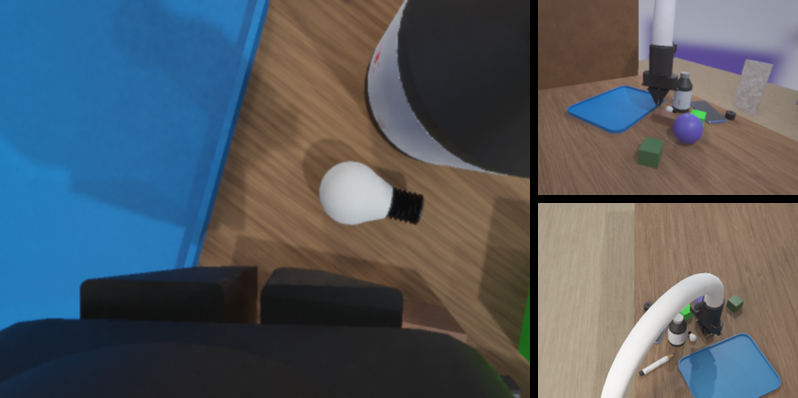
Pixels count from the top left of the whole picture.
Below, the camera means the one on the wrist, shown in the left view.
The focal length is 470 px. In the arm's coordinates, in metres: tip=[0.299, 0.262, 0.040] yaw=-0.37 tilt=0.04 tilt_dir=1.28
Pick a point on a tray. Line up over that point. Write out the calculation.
Tray: at (3, 102)
Where the gripper would land: (278, 263)
Error right in the image ~ -0.106 m
Error up in the image ~ 0.059 m
Image right, in the arm's axes = (cos(yaw), sin(yaw)) = (cos(-0.37), sin(-0.37)) = (0.932, -0.362)
Image up, in the arm's axes = (-sin(yaw), cos(yaw)) = (0.362, 0.932)
Move = error right * image right + error up * image up = -0.106 * (0.932, -0.362) + 0.059 * (0.362, 0.932) = (-0.077, 0.093) m
New position = tip + move = (0.299, 0.262) + (-0.077, 0.093) = (0.222, 0.355) m
Distance to move = sqrt((-0.077)**2 + 0.093**2) = 0.121 m
Lined up already (within 0.02 m)? 0.121 >= 0.02, so no
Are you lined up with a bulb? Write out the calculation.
Bulb: at (366, 197)
Where the gripper would land: (278, 263)
Error right in the image ~ 0.032 m
Error up in the image ~ 0.029 m
Image right, in the arm's axes = (cos(yaw), sin(yaw)) = (cos(-0.37), sin(-0.37)) = (0.932, -0.362)
Image up, in the arm's axes = (-sin(yaw), cos(yaw)) = (0.362, 0.932)
Move = error right * image right + error up * image up = 0.032 * (0.932, -0.362) + 0.029 * (0.362, 0.932) = (0.040, 0.015) m
New position = tip + move = (0.299, 0.262) + (0.040, 0.015) = (0.339, 0.277) m
Distance to move = sqrt(0.040**2 + 0.015**2) = 0.043 m
Lined up (within 0.02 m)? 0.043 >= 0.02, so no
